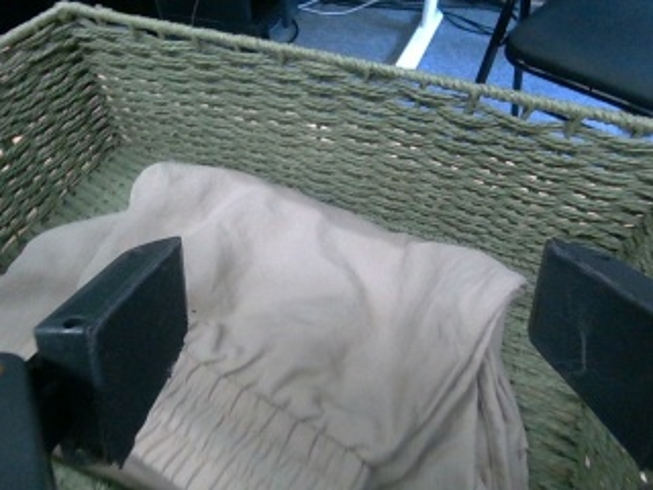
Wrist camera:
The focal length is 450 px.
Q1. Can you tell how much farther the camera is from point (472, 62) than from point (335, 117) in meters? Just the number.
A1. 1.296

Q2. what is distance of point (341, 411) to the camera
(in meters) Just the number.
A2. 0.196

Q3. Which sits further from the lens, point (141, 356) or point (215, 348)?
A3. point (215, 348)

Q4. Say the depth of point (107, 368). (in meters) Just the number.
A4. 0.062

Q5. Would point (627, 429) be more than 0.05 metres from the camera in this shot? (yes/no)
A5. yes

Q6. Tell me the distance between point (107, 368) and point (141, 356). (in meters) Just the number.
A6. 0.009

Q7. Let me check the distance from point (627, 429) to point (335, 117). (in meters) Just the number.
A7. 0.224

